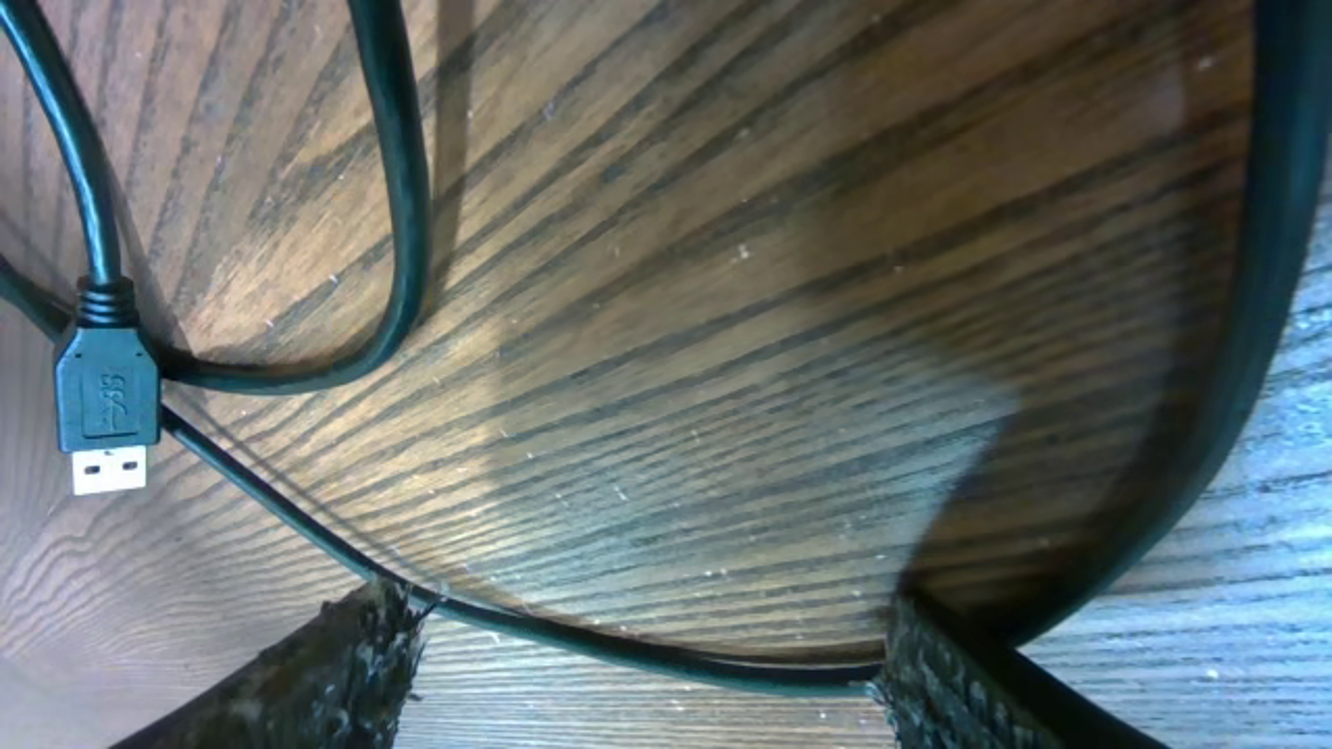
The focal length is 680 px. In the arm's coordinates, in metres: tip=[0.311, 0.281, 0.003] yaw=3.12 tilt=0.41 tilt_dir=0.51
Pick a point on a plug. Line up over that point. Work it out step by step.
Plug: at (109, 381)
Where the gripper would land: (694, 538)
Error right in the image ≈ -0.117 m
Error up in the image ≈ 0.005 m
Image right, in the arm's axes = (cos(yaw), sin(yaw)) = (cos(3.12), sin(3.12)) = (-1.000, 0.022)
Image up, in the arm's axes = (-sin(yaw), cos(yaw)) = (-0.022, -1.000)
Move = error right × image right + error up × image up = -0.117 × (-1.000, 0.022) + 0.005 × (-0.022, -1.000) = (0.117, -0.008) m
Goal = tip + move = (0.311, 0.281) + (0.117, -0.008) = (0.428, 0.273) m
Length of the move = √(0.117² + (-0.008)²) = 0.117 m
Already lined up (within 0.02 m)? 0.117 ≥ 0.02, so no
